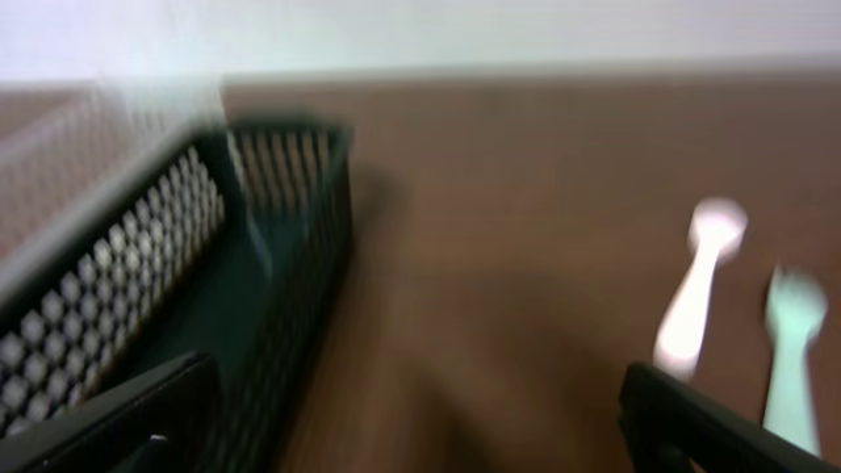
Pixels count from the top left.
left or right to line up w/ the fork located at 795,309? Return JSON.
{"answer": "right"}
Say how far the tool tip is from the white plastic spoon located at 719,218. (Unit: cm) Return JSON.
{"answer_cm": 33.0}
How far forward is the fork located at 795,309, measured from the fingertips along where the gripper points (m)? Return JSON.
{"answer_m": 0.146}
